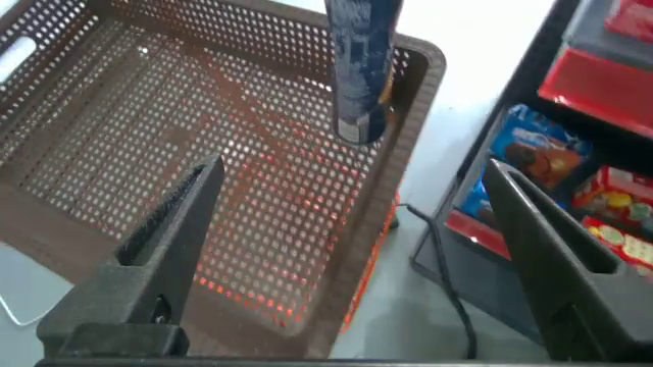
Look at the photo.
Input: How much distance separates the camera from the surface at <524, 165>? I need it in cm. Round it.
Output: Depth: 65 cm.
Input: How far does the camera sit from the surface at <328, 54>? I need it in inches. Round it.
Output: Somewhere near 16 in.
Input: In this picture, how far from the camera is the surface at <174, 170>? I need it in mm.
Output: The depth is 407 mm.
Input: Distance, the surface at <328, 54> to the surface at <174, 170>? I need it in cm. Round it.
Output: I get 23 cm.
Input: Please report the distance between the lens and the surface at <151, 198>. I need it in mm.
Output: It's roughly 395 mm from the lens.
